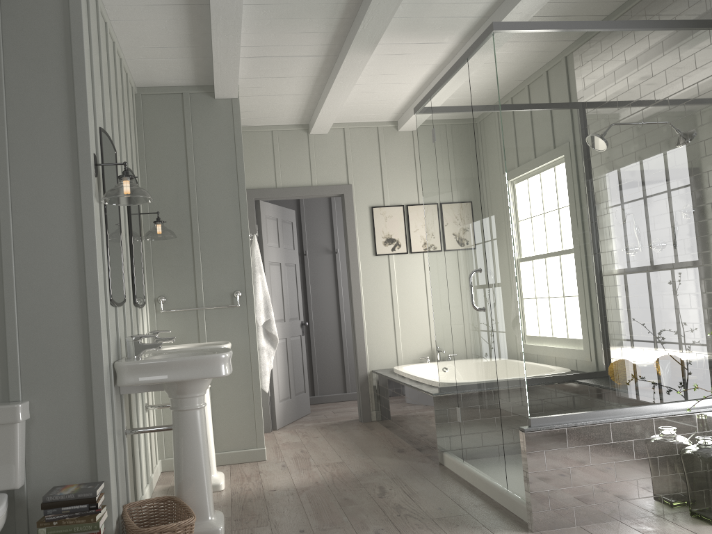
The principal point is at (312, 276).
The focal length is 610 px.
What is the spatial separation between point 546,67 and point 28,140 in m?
2.41

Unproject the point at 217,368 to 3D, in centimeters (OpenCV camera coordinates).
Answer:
(-45, 43, 290)

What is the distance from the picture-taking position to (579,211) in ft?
9.59

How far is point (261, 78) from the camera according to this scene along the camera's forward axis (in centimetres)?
451

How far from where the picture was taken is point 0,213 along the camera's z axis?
2.63 meters

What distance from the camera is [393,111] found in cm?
554

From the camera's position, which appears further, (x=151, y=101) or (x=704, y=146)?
(x=151, y=101)

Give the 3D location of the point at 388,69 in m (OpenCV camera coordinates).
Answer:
(0.56, -1.53, 4.52)

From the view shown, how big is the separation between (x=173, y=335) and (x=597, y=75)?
10.3 ft

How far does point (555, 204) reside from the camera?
2.91 metres

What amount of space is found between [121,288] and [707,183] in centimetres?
299

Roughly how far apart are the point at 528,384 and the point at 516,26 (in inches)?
66.6

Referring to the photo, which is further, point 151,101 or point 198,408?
point 151,101

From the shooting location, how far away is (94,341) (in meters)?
2.65

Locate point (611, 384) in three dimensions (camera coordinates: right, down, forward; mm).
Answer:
(1405, 509, 2893)

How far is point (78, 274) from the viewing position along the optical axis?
267cm

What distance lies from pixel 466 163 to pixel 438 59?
56.4 inches

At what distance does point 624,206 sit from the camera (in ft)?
9.70

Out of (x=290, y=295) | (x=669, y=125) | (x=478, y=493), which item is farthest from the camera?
(x=290, y=295)

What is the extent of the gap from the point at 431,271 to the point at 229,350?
1.58 m

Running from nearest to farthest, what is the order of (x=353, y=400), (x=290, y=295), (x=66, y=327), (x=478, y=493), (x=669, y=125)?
(x=66, y=327) → (x=669, y=125) → (x=478, y=493) → (x=290, y=295) → (x=353, y=400)

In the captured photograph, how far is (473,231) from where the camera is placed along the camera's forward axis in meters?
3.31
